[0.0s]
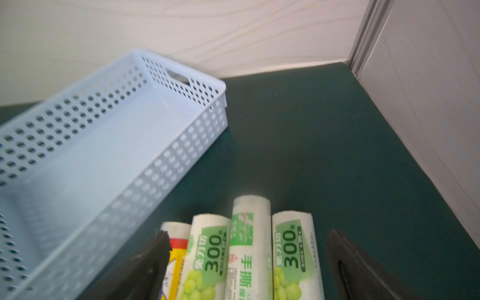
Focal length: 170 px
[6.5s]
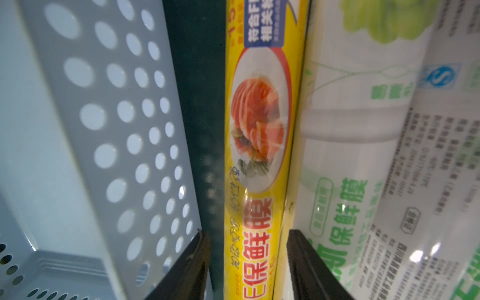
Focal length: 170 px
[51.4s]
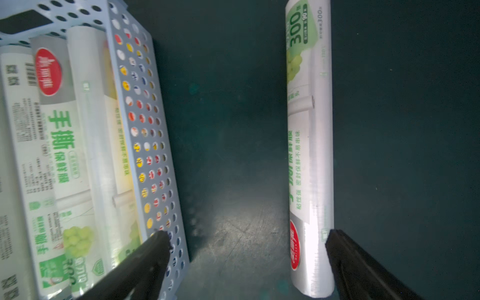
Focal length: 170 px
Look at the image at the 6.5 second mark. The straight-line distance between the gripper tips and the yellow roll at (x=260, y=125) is 6.2 cm.
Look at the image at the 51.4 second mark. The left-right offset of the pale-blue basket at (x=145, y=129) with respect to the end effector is 11.1 cm left.
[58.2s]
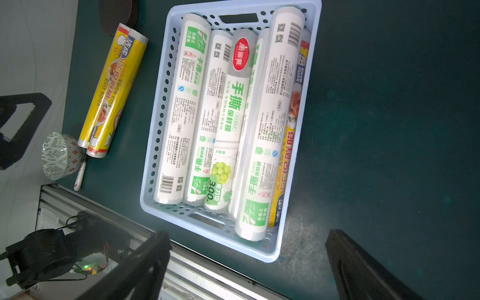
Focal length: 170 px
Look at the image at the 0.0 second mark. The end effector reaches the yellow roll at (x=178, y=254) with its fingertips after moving 7.2 cm left, 9.1 cm down and 5.2 cm forward.
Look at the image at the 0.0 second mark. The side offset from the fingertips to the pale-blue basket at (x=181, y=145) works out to 8.8 cm left.
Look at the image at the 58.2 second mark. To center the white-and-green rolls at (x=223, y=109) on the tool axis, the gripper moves 3.6 cm left and 1.4 cm up.
